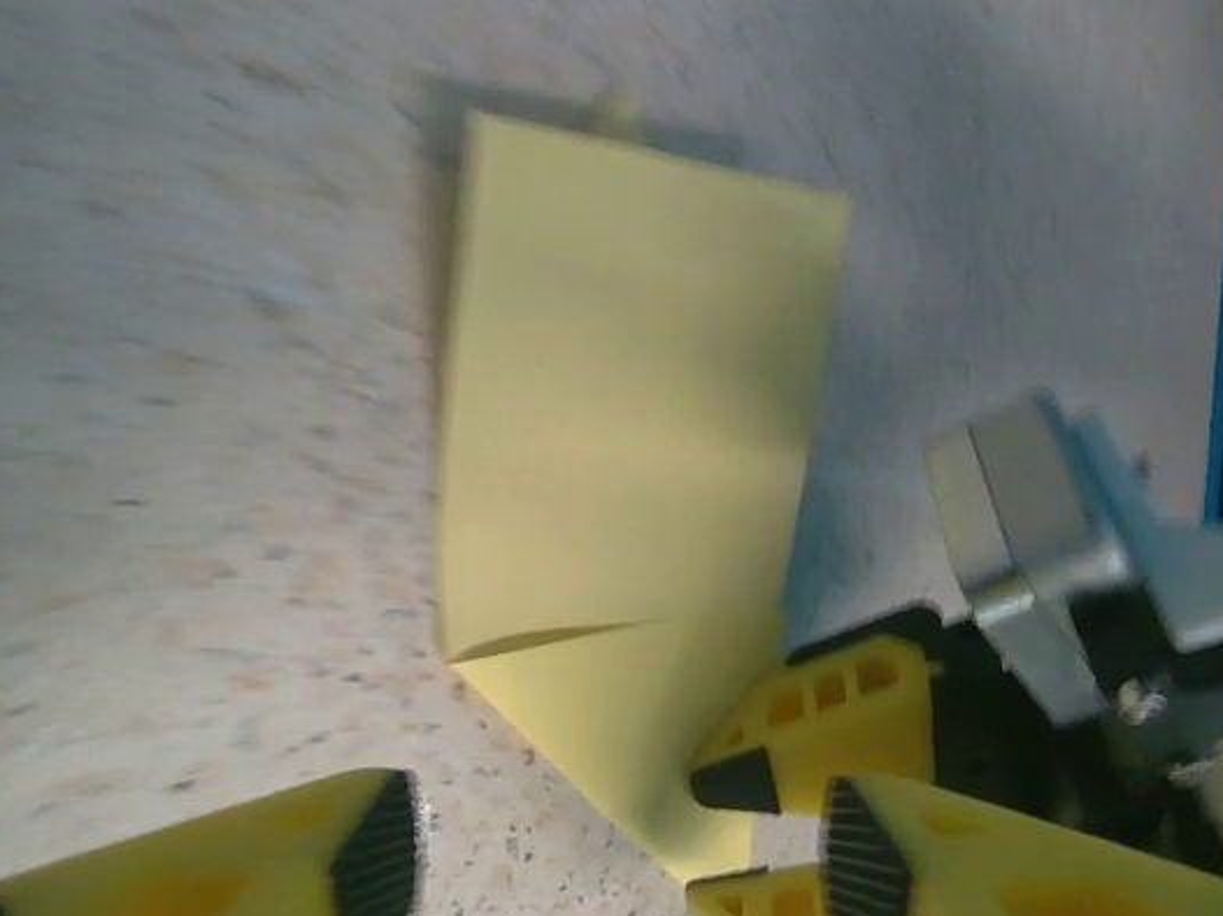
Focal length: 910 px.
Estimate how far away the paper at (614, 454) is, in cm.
19.7
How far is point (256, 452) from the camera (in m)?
0.140
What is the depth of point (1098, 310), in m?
0.419
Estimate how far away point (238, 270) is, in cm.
13.6
